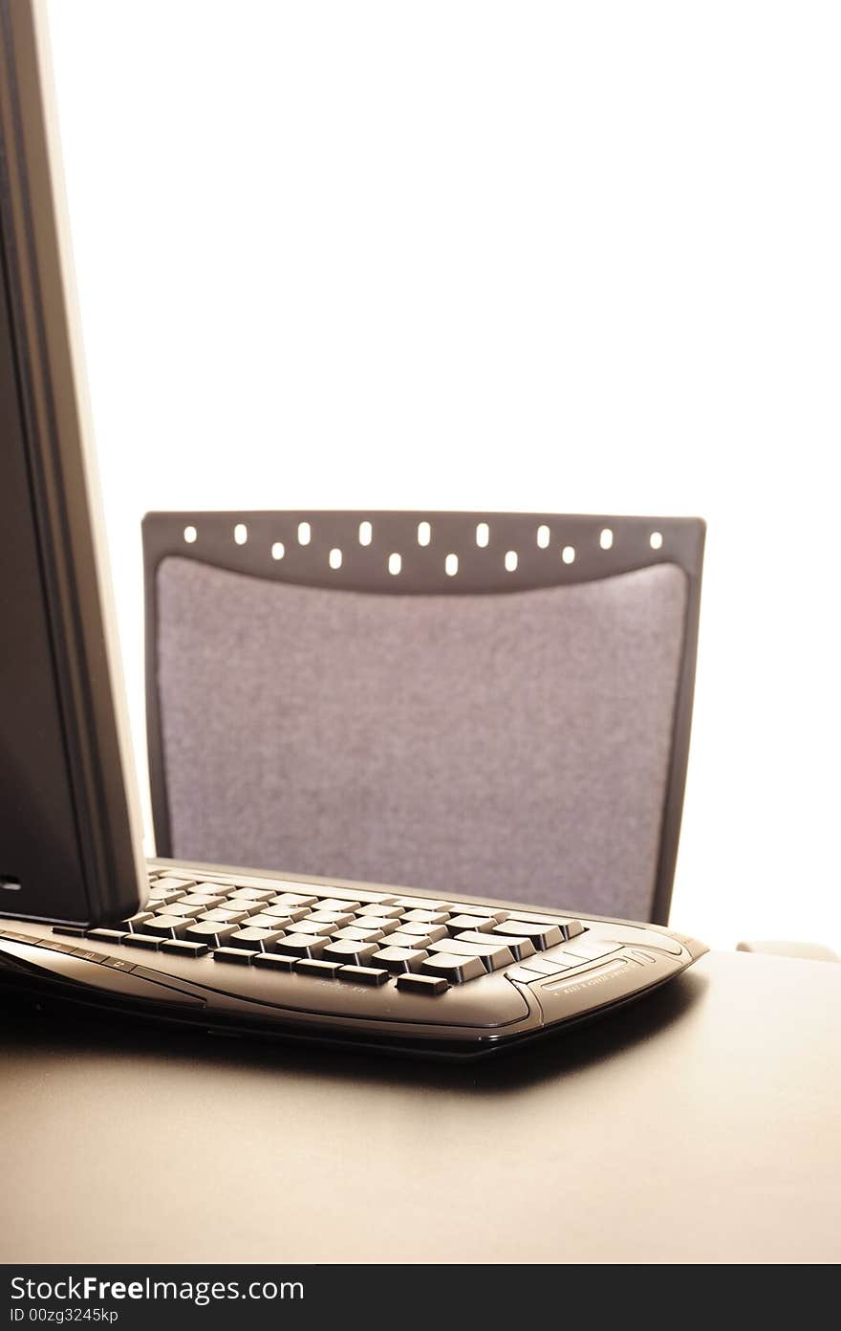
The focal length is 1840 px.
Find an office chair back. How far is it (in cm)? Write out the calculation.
Position in the image: (427, 696)
Edge pixels: (148, 668), (687, 724)
Apparent size = sqrt((687 - 148)^2 + (724 - 668)^2) = 542 px
True size ≈ 38.2 cm
Distance = focal length * true size / apparent size = 1840 * 38.2 / 542 = 129.7 cm
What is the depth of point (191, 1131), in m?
0.605
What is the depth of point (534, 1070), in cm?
64.7
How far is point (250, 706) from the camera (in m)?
1.341
